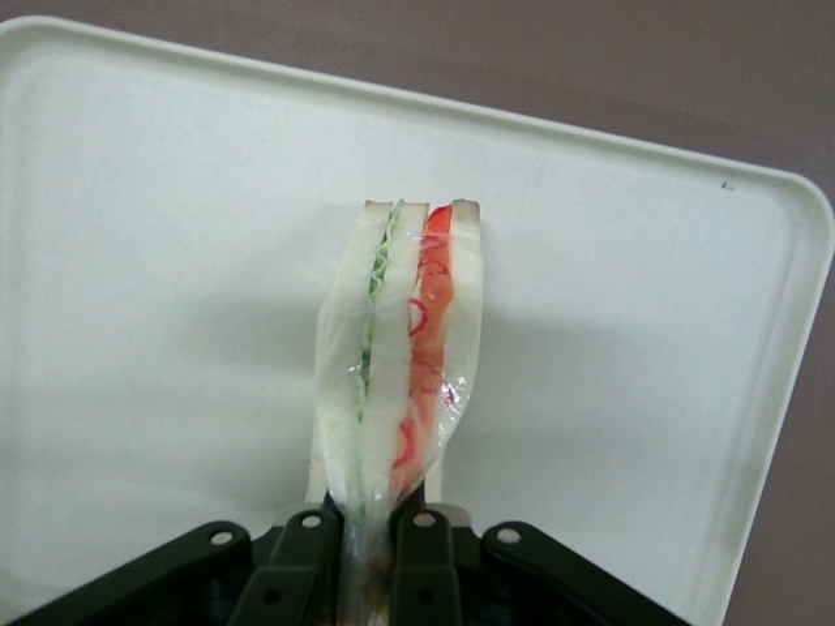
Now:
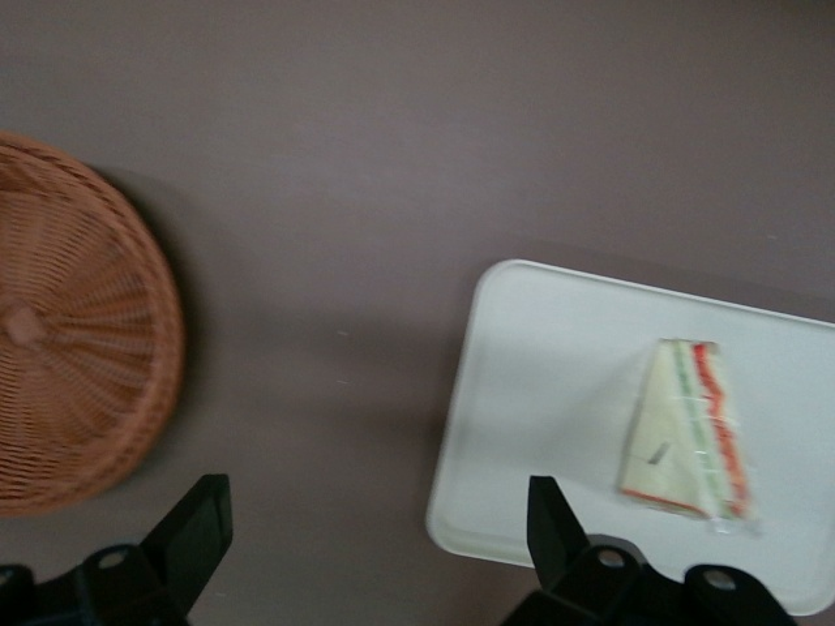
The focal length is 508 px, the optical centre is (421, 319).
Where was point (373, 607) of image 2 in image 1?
out of view
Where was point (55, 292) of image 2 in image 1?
out of view
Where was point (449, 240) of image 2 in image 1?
out of view
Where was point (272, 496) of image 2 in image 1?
out of view
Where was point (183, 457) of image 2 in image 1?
out of view
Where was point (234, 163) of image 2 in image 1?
out of view
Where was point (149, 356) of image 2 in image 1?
out of view
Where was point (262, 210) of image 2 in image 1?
out of view
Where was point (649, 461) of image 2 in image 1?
hidden
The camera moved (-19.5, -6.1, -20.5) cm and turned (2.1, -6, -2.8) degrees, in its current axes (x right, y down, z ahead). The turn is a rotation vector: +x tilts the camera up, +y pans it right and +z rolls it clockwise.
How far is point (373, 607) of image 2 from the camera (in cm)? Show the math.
Match in image 1: out of view, so can't triangulate
Estimated depth ≈ 46.9 cm
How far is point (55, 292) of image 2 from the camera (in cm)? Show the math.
Match in image 1: out of view, so can't triangulate
Estimated depth ≈ 41.3 cm
